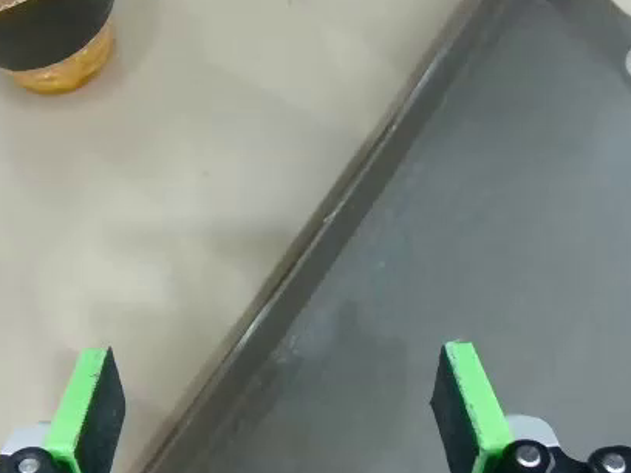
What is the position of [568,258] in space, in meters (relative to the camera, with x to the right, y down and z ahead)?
(0.138, 0.014, 0.285)

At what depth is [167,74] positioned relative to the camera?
247 mm

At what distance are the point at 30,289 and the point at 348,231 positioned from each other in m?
0.148

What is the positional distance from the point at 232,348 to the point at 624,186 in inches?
9.43

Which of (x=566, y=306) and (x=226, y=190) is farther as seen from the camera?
(x=566, y=306)

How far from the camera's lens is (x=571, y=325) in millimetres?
283

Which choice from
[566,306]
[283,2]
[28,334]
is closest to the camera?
[28,334]

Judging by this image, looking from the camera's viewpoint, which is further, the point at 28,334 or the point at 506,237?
the point at 506,237

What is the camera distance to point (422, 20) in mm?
278

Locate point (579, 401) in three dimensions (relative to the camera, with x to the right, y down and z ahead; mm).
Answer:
(148, 94, 283)

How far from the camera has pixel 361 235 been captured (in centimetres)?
26.0

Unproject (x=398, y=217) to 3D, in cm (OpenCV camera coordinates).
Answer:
(3.9, -0.9, 26.4)

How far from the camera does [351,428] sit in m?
0.253

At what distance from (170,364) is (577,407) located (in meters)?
0.219

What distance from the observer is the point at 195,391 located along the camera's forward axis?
241 millimetres

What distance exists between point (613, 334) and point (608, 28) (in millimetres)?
180

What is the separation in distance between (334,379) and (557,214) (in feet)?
0.485

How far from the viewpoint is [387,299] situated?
0.260 metres

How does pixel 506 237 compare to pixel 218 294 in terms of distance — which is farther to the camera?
pixel 506 237

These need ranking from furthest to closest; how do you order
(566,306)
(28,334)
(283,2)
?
(566,306) → (283,2) → (28,334)

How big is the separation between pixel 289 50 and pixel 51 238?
5.62 inches

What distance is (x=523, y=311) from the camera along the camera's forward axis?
10.90 inches

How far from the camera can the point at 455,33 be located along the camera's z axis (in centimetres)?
25.4
